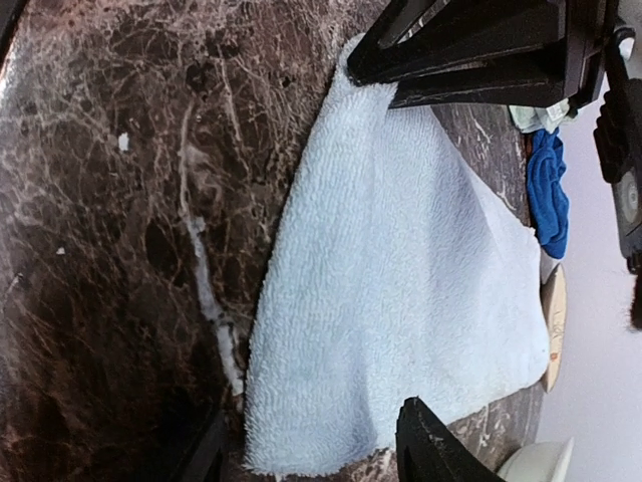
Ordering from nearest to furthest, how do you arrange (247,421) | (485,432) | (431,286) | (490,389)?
1. (247,421)
2. (431,286)
3. (490,389)
4. (485,432)

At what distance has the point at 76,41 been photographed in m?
0.071

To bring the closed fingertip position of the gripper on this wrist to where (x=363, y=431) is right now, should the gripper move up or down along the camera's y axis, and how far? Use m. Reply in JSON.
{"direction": "down", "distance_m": 0.023}

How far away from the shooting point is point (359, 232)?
12.2cm

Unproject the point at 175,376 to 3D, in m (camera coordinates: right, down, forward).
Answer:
(-0.039, 0.039, 0.089)

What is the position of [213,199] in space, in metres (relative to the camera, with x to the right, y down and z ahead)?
(-0.030, -0.013, 0.101)

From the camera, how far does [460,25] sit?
0.089 m

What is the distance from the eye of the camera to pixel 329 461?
0.110m

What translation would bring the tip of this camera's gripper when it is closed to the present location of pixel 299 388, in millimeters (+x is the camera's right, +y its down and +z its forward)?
(-4, -5, 10)

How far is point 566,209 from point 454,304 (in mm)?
350

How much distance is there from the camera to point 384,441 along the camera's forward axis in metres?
0.133

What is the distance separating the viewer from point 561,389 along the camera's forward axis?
0.498 metres

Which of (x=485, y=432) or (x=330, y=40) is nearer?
(x=330, y=40)

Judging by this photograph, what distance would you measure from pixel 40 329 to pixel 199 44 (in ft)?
0.322

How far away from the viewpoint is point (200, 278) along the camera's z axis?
0.097m

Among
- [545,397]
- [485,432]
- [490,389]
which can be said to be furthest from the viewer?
[545,397]

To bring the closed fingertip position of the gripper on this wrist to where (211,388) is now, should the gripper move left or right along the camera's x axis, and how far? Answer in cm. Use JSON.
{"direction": "left", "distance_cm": 3.1}

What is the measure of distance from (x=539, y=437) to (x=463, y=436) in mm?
497

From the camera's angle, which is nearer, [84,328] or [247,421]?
[84,328]

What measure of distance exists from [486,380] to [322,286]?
0.175m

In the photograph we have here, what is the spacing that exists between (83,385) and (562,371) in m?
0.720

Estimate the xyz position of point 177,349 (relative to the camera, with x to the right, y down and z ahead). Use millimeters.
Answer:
(-39, 31, 90)

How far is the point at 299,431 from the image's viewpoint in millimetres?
102

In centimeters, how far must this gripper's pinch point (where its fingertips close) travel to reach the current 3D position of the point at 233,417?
2.7

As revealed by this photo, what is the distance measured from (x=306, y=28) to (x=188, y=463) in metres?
0.161

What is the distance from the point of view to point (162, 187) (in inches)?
3.54
